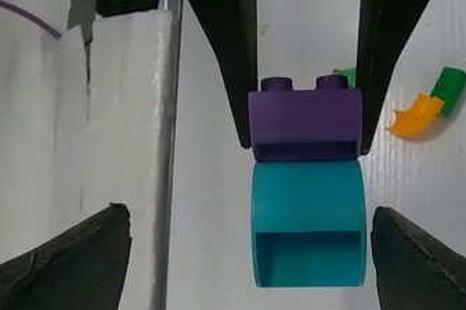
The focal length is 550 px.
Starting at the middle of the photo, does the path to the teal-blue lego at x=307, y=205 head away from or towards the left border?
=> away from
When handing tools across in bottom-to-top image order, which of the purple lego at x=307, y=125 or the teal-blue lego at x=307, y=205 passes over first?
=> the teal-blue lego
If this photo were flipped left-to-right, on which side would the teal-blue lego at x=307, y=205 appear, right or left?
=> left
